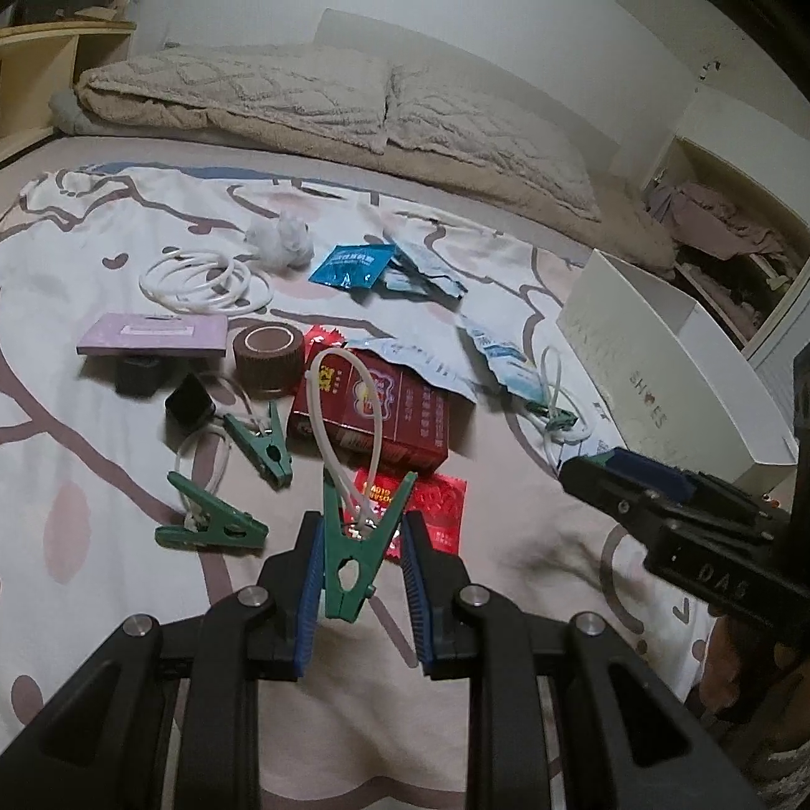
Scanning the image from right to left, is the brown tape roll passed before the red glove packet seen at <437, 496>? no
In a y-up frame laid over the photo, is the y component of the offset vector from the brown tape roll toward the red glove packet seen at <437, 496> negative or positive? negative
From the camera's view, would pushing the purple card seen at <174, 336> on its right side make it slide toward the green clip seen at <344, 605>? no
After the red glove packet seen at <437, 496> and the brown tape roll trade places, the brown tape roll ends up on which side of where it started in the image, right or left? right
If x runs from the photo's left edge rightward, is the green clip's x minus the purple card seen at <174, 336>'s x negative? no
